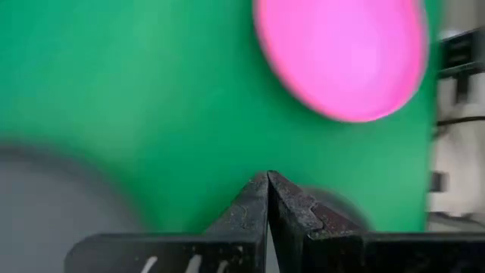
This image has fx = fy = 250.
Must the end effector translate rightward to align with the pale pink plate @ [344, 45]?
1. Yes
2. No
1
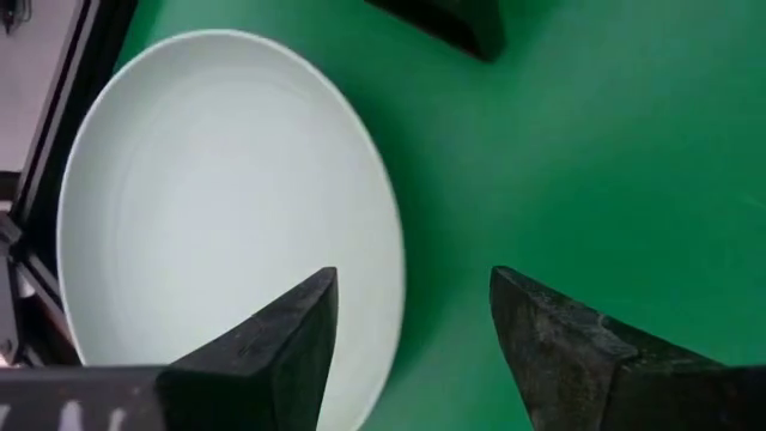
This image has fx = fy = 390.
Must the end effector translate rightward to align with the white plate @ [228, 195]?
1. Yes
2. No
2
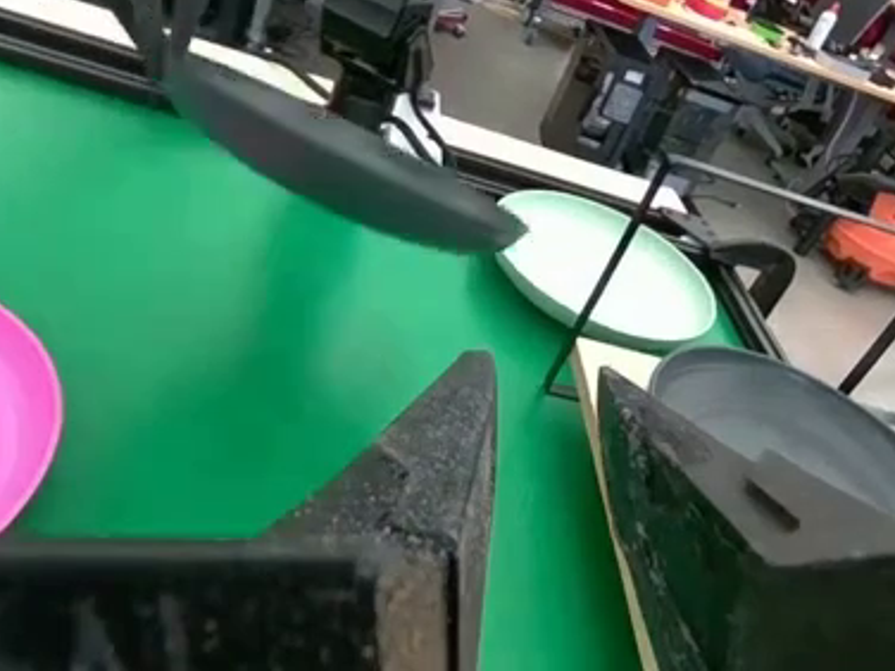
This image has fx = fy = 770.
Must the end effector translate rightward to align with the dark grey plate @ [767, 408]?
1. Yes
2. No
1
